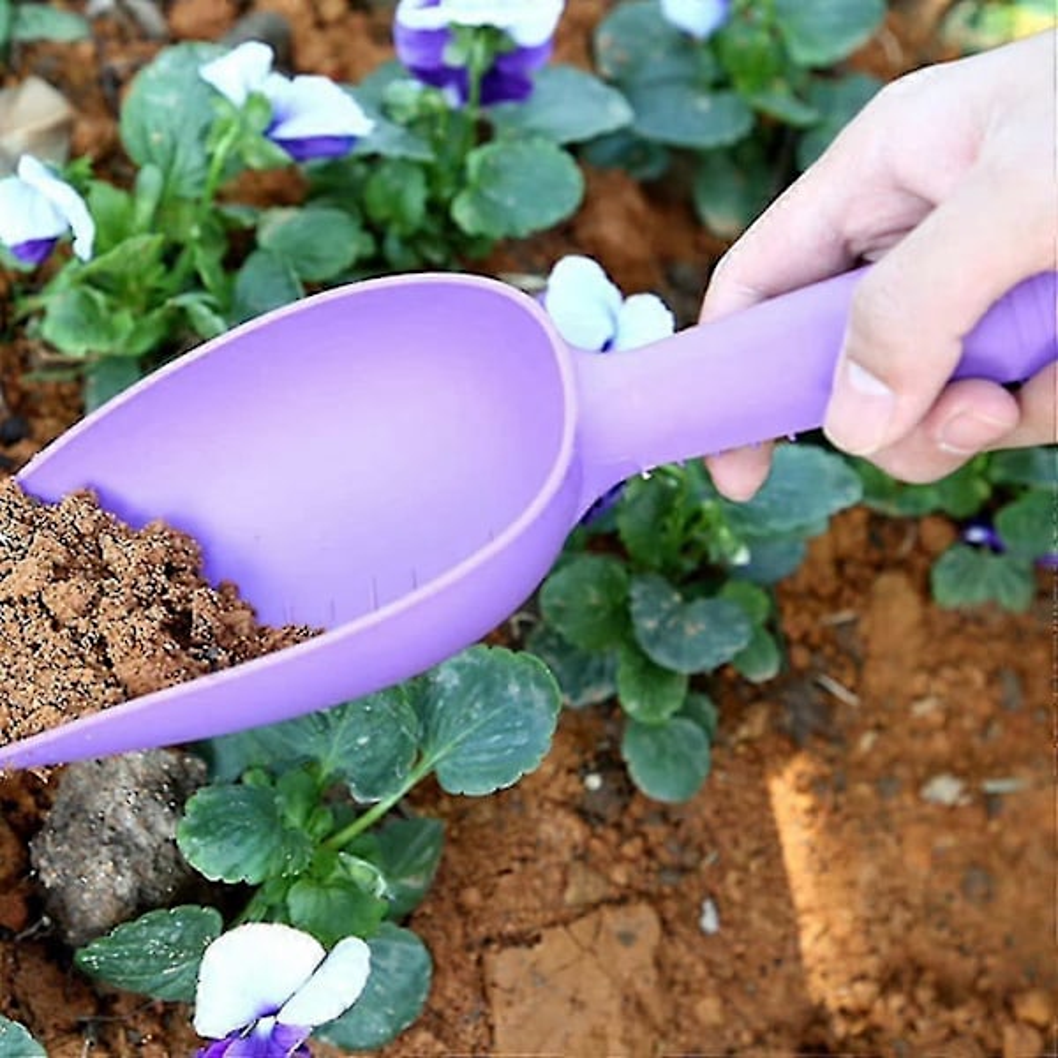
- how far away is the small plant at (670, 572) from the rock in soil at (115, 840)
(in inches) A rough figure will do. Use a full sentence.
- The straight-line distance between the rock in soil at (115, 840) and the small plant at (670, 572) is 7 in.
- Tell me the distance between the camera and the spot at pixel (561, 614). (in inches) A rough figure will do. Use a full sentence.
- From the lens, the spot at pixel (561, 614) is about 27 in away.
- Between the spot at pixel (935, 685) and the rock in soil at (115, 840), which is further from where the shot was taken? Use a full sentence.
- In this photo, of the rock in soil at (115, 840) and the spot at pixel (935, 685), the more distant one is the spot at pixel (935, 685).
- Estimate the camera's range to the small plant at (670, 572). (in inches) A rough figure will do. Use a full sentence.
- The scene depth at the small plant at (670, 572) is 28 in.
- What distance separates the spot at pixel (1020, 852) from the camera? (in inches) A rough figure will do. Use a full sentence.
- The spot at pixel (1020, 852) sits 28 in from the camera.
